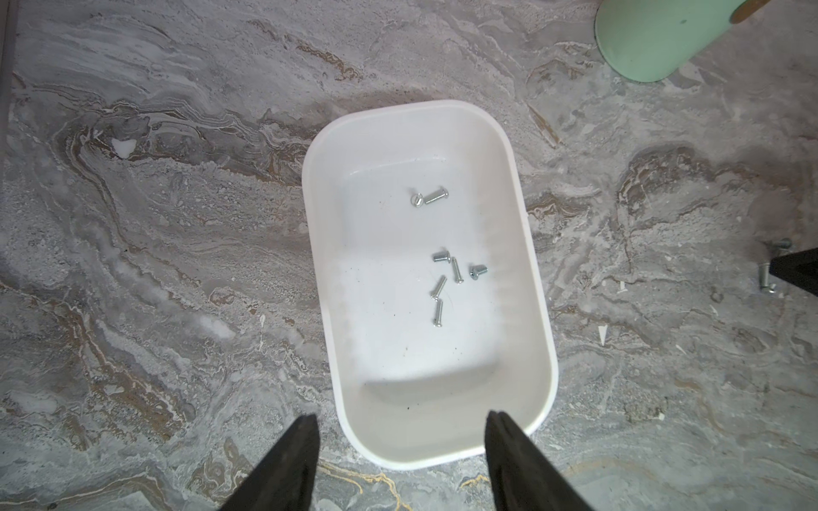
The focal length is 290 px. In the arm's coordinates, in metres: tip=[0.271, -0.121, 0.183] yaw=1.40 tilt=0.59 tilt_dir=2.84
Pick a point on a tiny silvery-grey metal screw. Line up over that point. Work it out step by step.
Tiny silvery-grey metal screw: pixel (441, 192)
Spot straight below the gripper: (387, 343)
Error right in the picture ≈ 0.053 m
Error up in the picture ≈ 0.131 m
Picture right, in the arm's axes = (cos(yaw), sin(yaw)) = (cos(1.40), sin(1.40)) = (0.170, 0.985)
Picture up, in the arm's axes = (-sin(yaw), cos(yaw)) = (-0.985, 0.170)
Move = error right · picture right + error up · picture up = 0.053 · (0.170, 0.985) + 0.131 · (-0.985, 0.170) = (-0.120, 0.074) m
Target = tip + move = (0.271, -0.121) + (-0.120, 0.074) = (0.151, -0.047) m
Length of the move = √((-0.120)² + 0.074²) = 0.141 m
Already lined up (within 0.02 m)? 0.141 ≥ 0.02, so no
